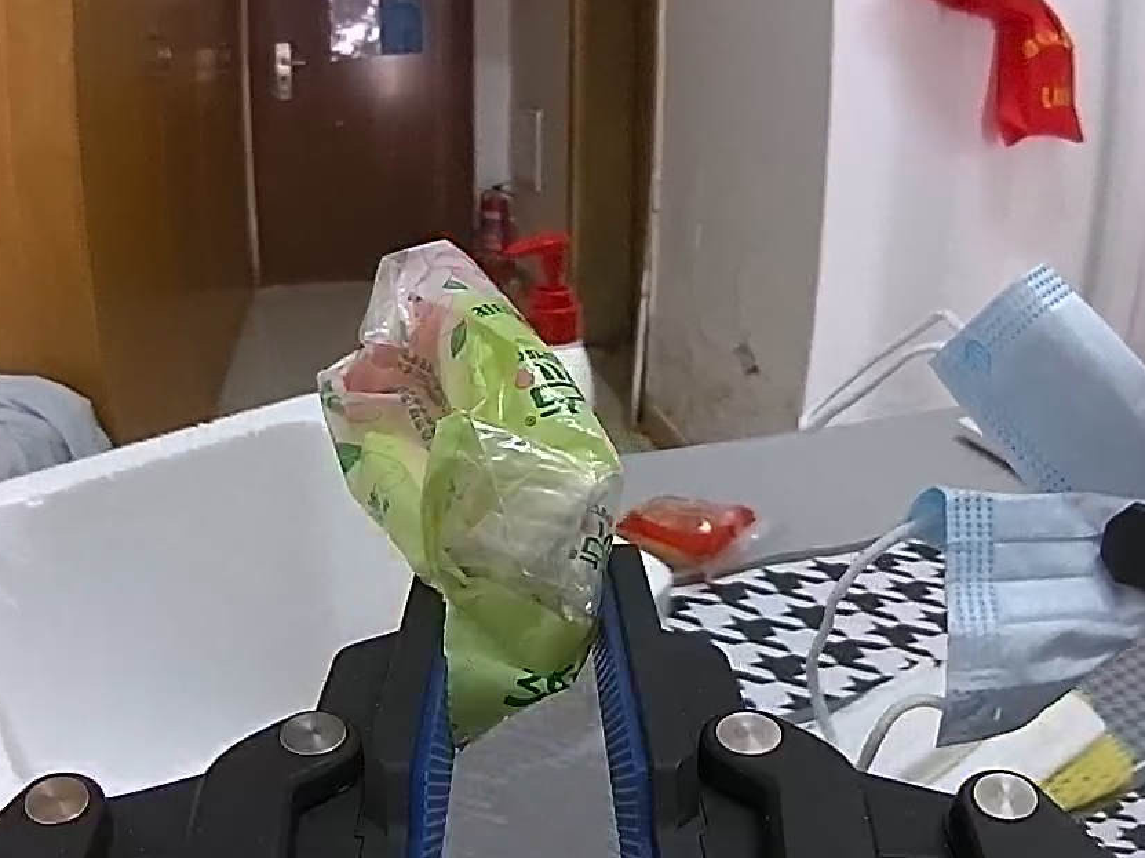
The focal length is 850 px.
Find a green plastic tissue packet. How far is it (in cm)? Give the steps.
Location: (477, 452)
Opposite edges: (376, 520), (599, 424)
Apparent span = sqrt((599 - 376)^2 + (520 - 424)^2) = 243 px
True span: about 3.4 cm
Depth = focal length * true span / apparent span = 850 * 3.4 / 243 = 11.9 cm
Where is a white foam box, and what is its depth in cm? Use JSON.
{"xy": [117, 613], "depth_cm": 26.8}
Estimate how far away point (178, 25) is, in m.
2.039
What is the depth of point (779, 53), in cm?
152.1
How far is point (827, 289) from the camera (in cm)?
148.4
